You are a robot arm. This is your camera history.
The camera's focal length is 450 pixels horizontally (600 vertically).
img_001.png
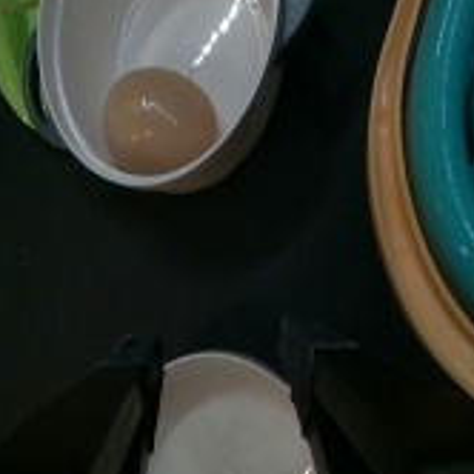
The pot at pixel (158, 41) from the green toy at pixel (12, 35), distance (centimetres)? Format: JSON {"result_cm": 8.3}
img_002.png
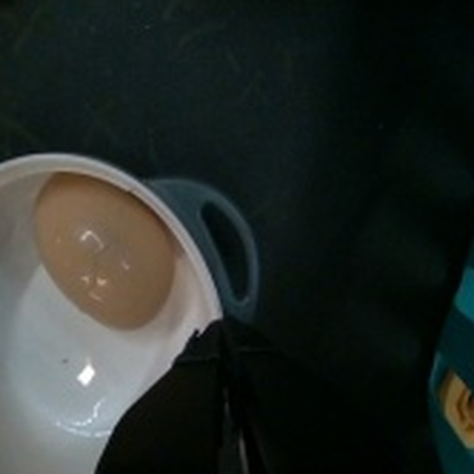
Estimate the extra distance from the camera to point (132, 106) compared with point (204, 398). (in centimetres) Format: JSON {"result_cm": 9.9}
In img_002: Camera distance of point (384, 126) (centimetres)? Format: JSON {"result_cm": 20.7}
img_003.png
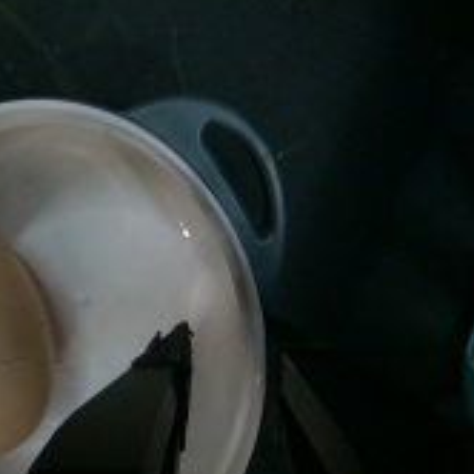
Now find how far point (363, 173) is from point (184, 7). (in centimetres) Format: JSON {"result_cm": 8.2}
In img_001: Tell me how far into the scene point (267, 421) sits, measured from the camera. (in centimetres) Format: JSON {"result_cm": 21.3}
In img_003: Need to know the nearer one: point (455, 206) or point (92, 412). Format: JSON {"result": "point (92, 412)"}
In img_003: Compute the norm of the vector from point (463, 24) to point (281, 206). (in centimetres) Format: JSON {"result_cm": 8.5}
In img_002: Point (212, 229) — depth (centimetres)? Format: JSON {"result_cm": 20.2}
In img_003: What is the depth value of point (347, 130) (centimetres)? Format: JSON {"result_cm": 17.7}
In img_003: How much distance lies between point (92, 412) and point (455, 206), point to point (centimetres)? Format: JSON {"result_cm": 16.1}
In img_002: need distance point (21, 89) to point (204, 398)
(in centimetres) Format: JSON {"result_cm": 14.4}
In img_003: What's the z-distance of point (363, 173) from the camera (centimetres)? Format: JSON {"result_cm": 18.1}
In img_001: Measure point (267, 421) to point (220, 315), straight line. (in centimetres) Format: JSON {"result_cm": 4.6}
